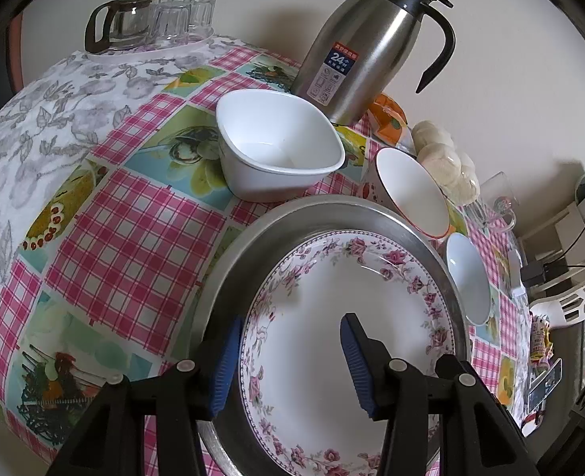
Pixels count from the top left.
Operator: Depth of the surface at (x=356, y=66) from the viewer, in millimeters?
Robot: 251 millimeters.
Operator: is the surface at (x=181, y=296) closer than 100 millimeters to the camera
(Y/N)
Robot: N.
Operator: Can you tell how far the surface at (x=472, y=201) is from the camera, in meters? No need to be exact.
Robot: 0.36 meters.
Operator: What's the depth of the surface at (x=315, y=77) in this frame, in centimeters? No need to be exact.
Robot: 29 centimeters.
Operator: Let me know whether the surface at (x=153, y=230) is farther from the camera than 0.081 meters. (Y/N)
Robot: Y.
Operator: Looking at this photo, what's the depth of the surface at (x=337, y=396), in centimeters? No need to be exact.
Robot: 14 centimeters.
